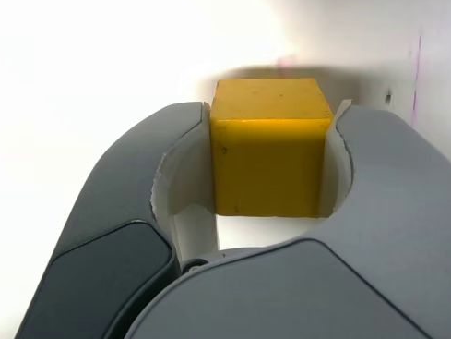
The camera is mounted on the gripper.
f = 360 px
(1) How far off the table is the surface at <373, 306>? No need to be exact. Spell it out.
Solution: One hundred thirty-four millimetres
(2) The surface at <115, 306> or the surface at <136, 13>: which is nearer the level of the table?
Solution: The surface at <136, 13>
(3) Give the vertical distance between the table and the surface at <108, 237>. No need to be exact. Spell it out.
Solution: One hundred twenty-one millimetres
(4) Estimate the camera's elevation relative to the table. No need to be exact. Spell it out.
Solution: One hundred seventy-two millimetres
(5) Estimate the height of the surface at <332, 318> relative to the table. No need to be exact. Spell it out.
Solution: One hundred thirty-seven millimetres
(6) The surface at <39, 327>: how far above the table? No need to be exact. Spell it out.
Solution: One hundred thirty-nine millimetres
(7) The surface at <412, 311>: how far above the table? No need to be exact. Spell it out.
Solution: One hundred thirty-five millimetres
